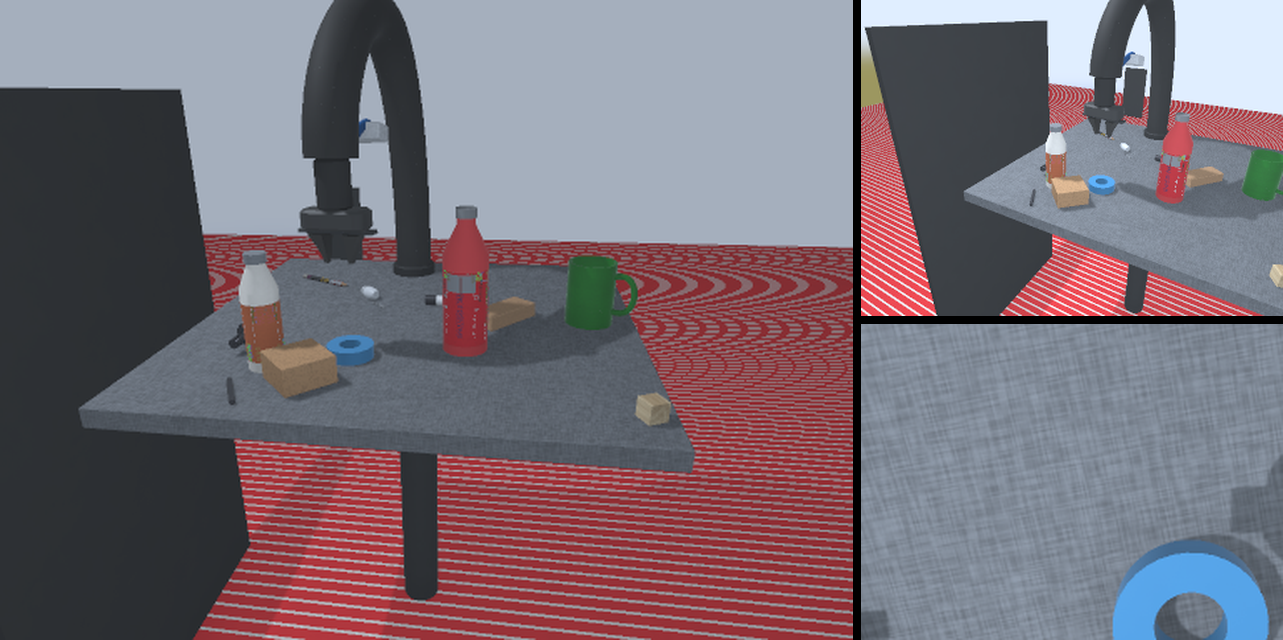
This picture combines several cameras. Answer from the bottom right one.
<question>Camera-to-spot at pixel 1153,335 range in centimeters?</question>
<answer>28.0</answer>
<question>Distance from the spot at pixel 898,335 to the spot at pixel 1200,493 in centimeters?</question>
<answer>14.1</answer>
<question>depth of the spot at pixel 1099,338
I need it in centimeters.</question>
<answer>28.4</answer>
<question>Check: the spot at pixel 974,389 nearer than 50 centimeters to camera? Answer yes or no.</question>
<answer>yes</answer>
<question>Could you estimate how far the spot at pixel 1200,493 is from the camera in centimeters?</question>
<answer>29.1</answer>
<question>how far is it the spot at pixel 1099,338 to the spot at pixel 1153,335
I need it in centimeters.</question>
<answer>2.2</answer>
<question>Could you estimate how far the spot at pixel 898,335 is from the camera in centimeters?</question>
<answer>29.4</answer>
